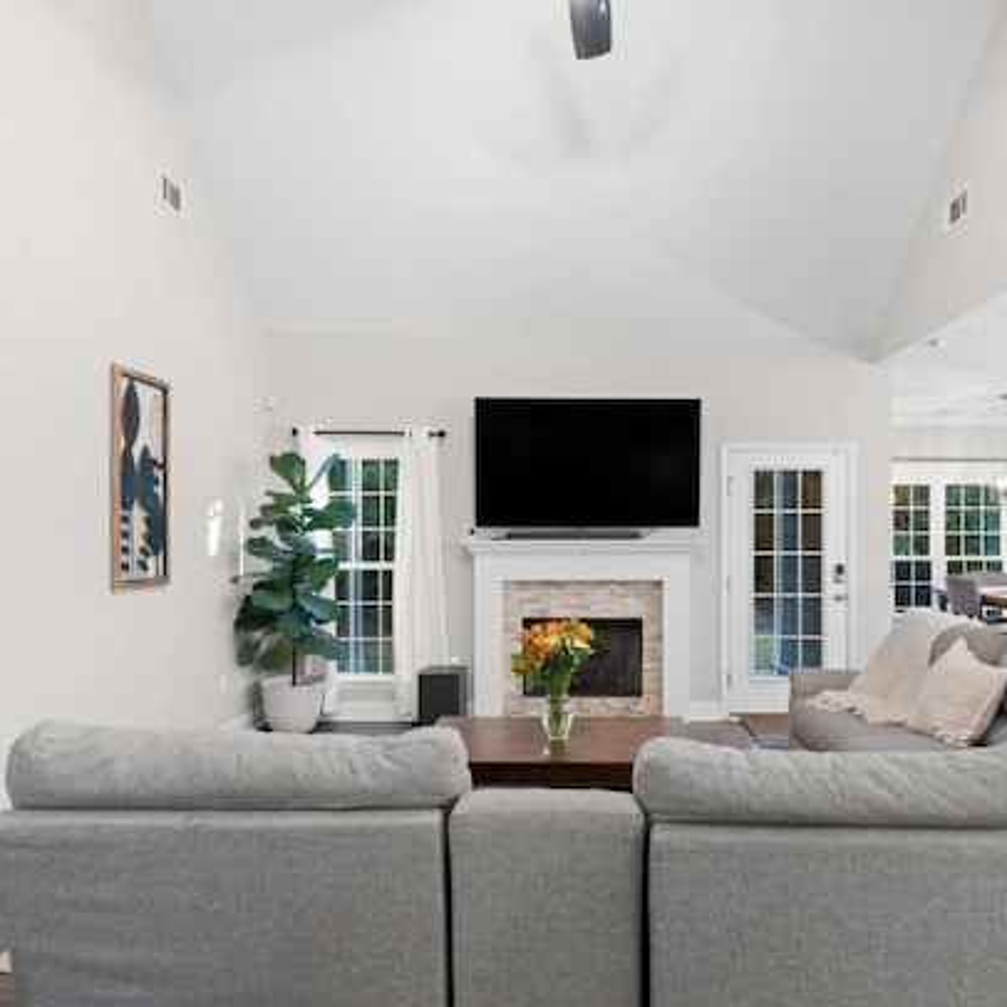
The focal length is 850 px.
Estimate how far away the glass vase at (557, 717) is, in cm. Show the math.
Edge pixels: (557, 692), (557, 743)
Physical size ≈ 22.5 cm
Size in pixels = 743 - 692 = 51 px
Distance from the camera = focal length × physical size / size in pixels = 850 × 22.5 / 51 = 375.0 cm
